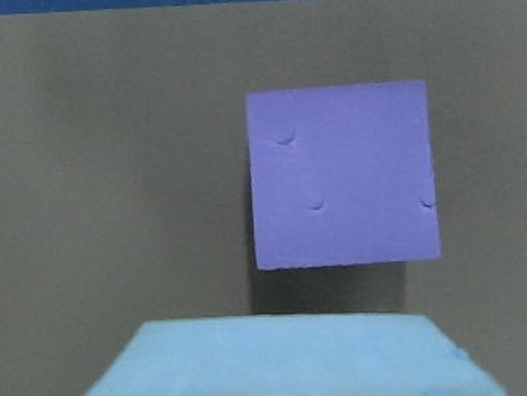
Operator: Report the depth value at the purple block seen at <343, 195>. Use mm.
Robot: 236
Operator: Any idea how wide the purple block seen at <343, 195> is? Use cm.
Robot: 6.0
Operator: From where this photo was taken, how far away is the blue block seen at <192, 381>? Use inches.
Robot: 5.7
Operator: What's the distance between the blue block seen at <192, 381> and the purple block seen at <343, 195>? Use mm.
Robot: 106
